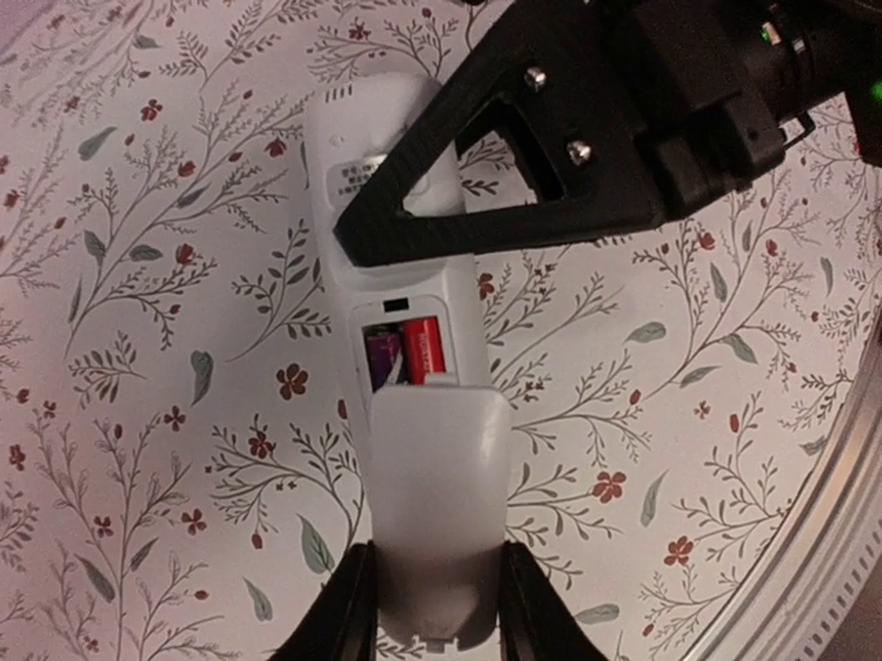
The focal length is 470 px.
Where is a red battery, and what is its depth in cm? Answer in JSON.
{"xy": [423, 351], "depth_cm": 12.8}
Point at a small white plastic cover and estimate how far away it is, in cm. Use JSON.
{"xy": [436, 475], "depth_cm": 8.9}
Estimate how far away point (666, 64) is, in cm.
8.0
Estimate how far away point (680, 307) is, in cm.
23.9
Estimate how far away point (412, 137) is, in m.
0.11
